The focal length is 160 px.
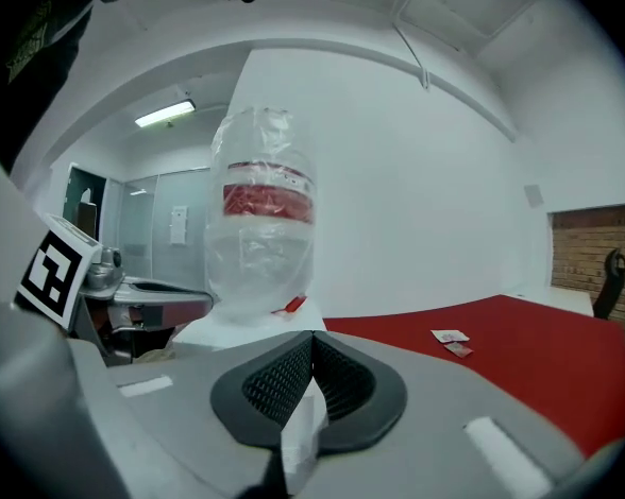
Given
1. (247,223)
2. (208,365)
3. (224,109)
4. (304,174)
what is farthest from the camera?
(224,109)

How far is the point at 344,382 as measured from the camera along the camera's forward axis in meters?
0.071

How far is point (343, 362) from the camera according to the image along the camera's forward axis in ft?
0.239

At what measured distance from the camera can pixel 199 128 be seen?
2102 mm

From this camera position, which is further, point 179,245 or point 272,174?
point 179,245

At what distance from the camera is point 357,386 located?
6.2 centimetres

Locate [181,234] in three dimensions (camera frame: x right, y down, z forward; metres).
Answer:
(-2.283, -0.263, 2.342)

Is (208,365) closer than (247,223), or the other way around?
(208,365)

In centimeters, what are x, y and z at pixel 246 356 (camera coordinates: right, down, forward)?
(-3.3, 5.3, 6.8)

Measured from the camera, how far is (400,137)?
58.3 centimetres

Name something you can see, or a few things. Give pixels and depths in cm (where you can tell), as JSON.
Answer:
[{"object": "red table", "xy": [494, 341]}, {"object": "plastic-wrapped bottle", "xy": [262, 241], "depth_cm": 26.0}]

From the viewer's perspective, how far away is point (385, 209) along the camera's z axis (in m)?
0.581

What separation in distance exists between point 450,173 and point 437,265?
0.471 m

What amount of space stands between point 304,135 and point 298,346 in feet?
1.215

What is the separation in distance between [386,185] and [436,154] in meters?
0.378

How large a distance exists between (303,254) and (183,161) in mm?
3318

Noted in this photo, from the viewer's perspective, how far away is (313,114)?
54.6cm

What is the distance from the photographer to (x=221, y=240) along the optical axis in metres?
0.260
